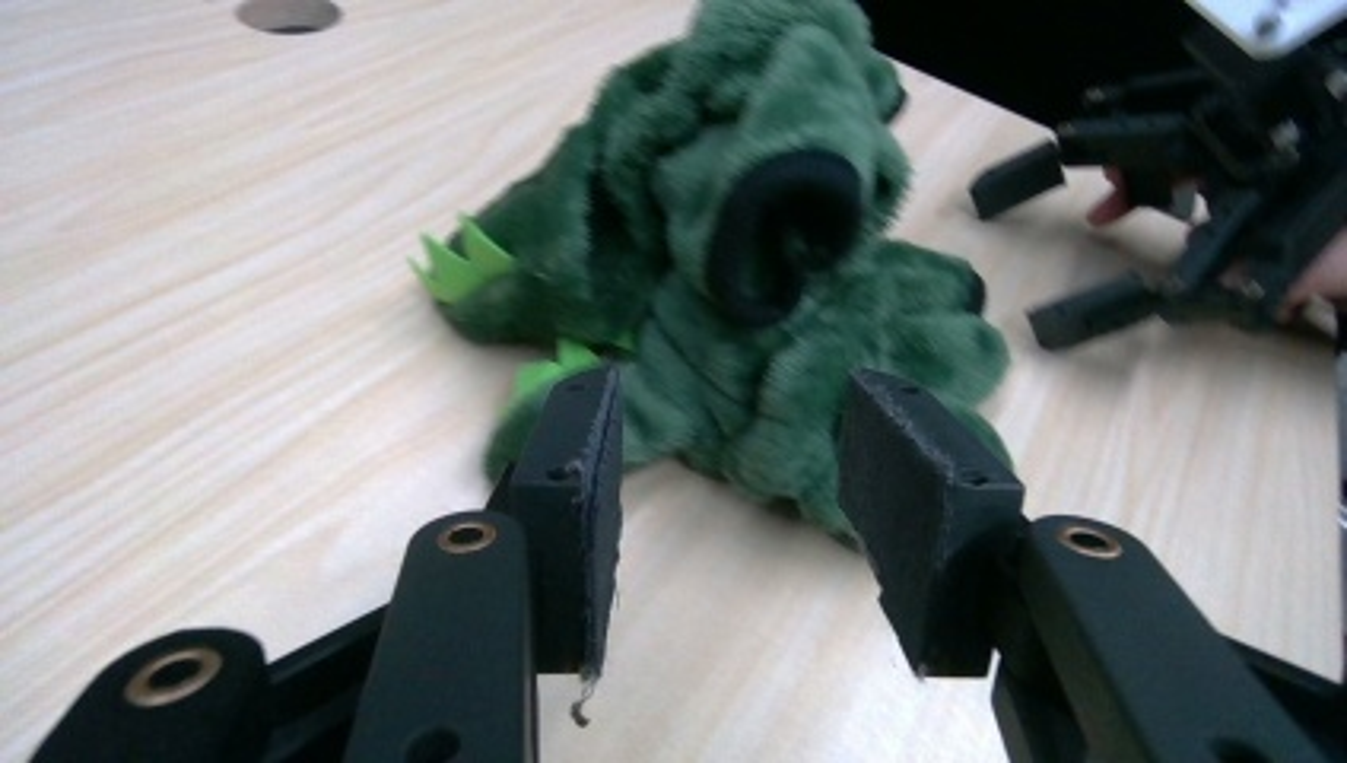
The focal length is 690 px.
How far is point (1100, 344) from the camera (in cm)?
28.9
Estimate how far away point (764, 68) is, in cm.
16.5
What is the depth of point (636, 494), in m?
0.207
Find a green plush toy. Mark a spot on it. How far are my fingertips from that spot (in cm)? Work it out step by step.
Where the fingertips would meet: at (732, 427), depth ~ 11.4 cm
Green plush toy: at (684, 255), depth ~ 17.2 cm
Ahead = object depth - fingertip depth = 17.2 - 11.4 = 5.8 cm
Right of the fingertips ~ -0.7 cm
Down from the fingertips ~ -3.9 cm
Distance = sqrt(ahead**2 + right**2 + down**2) = sqrt(5.8**2 + (-0.7)**2 + (-3.9)**2) = 7.0 cm
